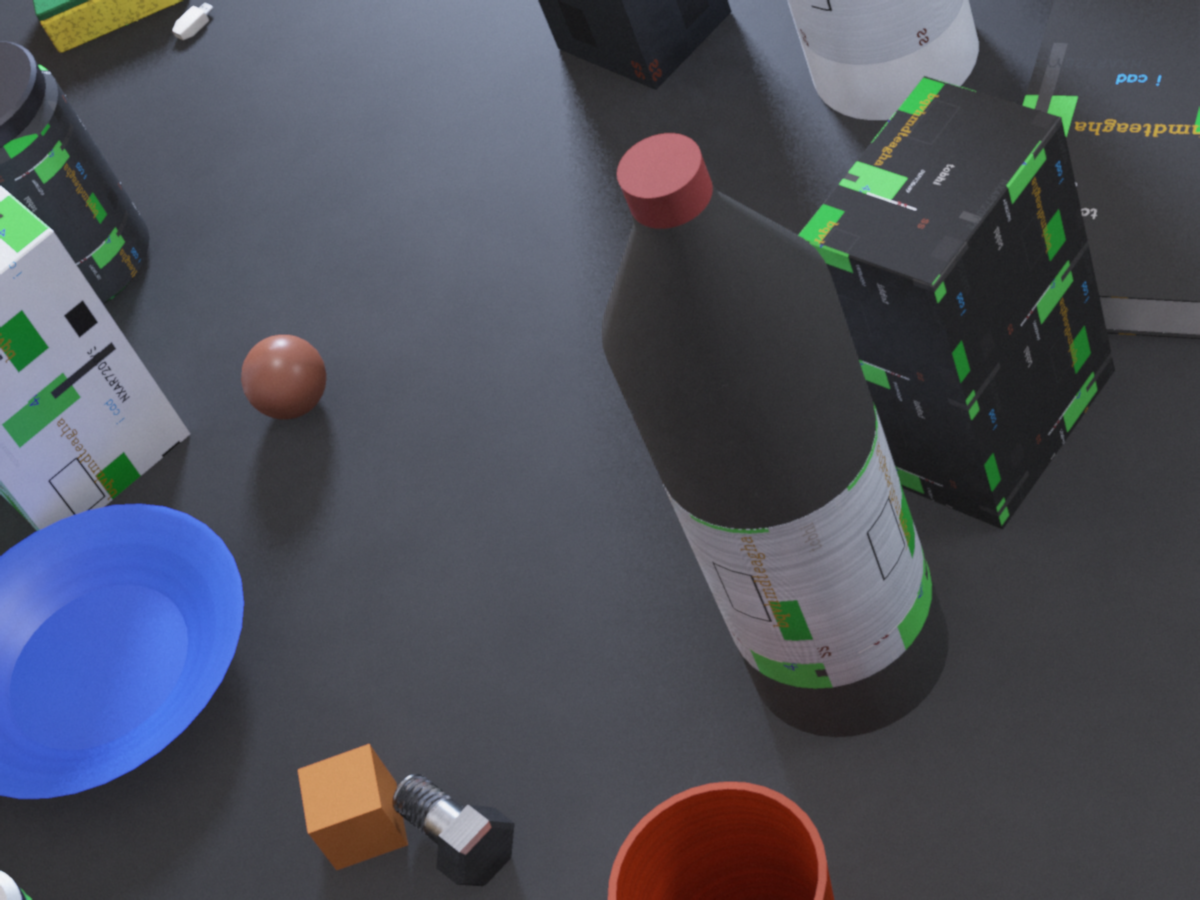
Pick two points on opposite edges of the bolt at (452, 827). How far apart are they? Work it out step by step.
True span ≈ 5.9 cm
Opposite edges: (399, 784), (502, 867)
Apparent span = √((502 − 399)² + (867 − 784)²) = 132 px
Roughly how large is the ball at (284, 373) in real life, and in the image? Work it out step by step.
True span ≈ 4.2 cm
Opposite edges: (265, 414), (302, 339)
Apparent span = √((302 − 265)² + (414 − 339)²) = 84 px
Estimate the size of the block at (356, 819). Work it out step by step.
True span ≈ 4.7 cm
Opposite edges: (334, 756), (369, 857)
Apparent span = √((369 − 334)² + (857 − 756)²) = 107 px
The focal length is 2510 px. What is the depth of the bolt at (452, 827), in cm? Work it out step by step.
Depth = focal length × true span ÷ apparent span = 2510 × 5.9 ÷ 132 = 112.2 cm
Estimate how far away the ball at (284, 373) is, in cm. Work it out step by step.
Depth = focal length × true span ÷ apparent span = 2510 × 4.2 ÷ 84 = 125.5 cm
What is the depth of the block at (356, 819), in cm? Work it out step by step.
Depth = focal length × true span ÷ apparent span = 2510 × 4.7 ÷ 107 = 110.3 cm
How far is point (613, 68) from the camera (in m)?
1.365
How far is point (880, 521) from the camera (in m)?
0.985
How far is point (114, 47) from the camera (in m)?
1.512
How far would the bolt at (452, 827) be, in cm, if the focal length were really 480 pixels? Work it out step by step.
Depth = focal length × true span ÷ apparent span = 480 × 5.9 ÷ 132 = 21.5 cm
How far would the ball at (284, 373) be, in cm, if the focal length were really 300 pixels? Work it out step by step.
Depth = focal length × true span ÷ apparent span = 300 × 4.2 ÷ 84 = 15.0 cm
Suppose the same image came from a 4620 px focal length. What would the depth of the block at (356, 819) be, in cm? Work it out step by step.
Depth = focal length × true span ÷ apparent span = 4620 × 4.7 ÷ 107 = 202.9 cm
